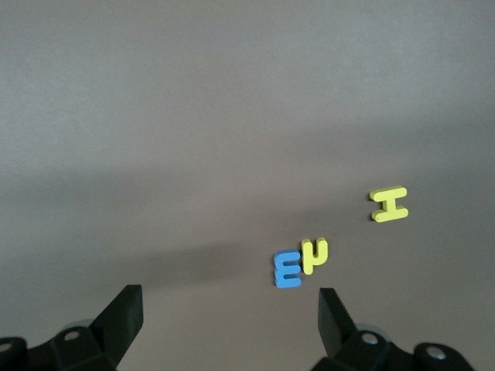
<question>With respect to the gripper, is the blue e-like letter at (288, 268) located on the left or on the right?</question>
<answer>Going by the photo, right.</answer>
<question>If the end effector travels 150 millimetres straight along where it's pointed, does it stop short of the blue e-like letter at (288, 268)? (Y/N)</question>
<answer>N.</answer>
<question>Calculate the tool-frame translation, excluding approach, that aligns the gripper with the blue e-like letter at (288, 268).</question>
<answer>Move 46 millimetres right and 24 millimetres down.</answer>
